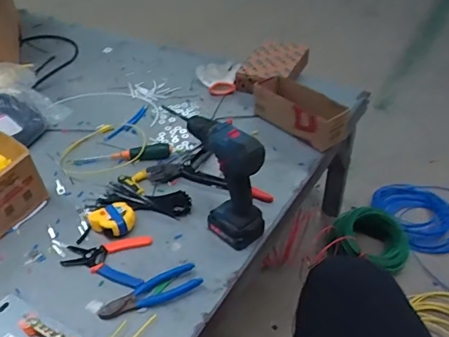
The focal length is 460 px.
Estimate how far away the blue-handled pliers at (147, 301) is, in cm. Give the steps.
Opposite edges: (97, 315), (195, 266)
Physical size parallel to the image plane ≈ 17.9 cm
Size in pixels = √((195 − 97)² + (315 − 266)²) = 110 px
Distance = focal length × physical size ÷ size in pixels = 460 × 17.9 ÷ 110 = 74.9 cm
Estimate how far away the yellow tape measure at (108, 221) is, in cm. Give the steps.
Opposite edges: (86, 219), (136, 219)
Physical size parallel to the image plane ≈ 9.4 cm
Size in pixels = 136 − 86 = 50 px
Distance = focal length × physical size ÷ size in pixels = 460 × 9.4 ÷ 50 = 86.5 cm
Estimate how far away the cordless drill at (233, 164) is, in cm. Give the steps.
Opposite edges: (194, 115), (245, 247)
Physical size parallel to the image plane ≈ 25.6 cm
Size in pixels = √((245 − 194)² + (247 − 115)²) = 142 px
Distance = focal length × physical size ÷ size in pixels = 460 × 25.6 ÷ 142 = 82.9 cm
